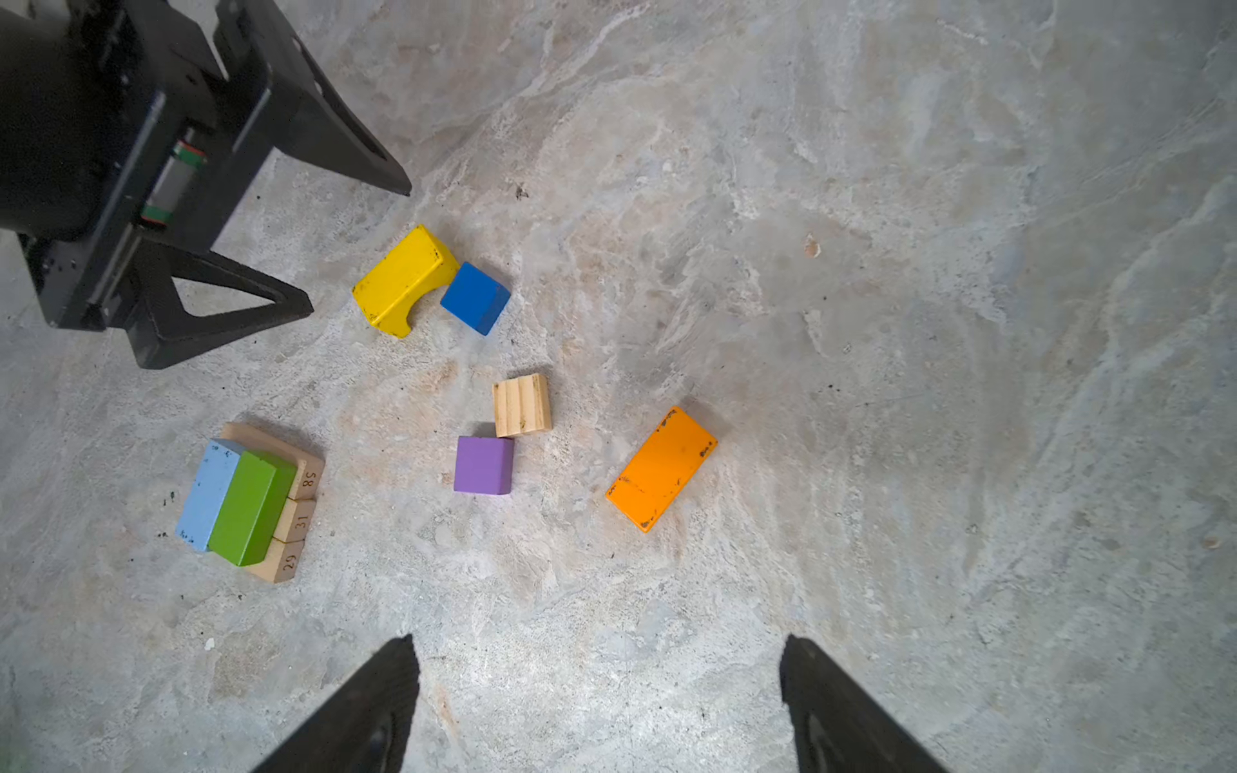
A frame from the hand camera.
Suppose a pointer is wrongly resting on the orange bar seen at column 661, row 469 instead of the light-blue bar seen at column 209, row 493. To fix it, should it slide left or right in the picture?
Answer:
left
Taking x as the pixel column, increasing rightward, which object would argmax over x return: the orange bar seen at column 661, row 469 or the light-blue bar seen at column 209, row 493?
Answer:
the orange bar
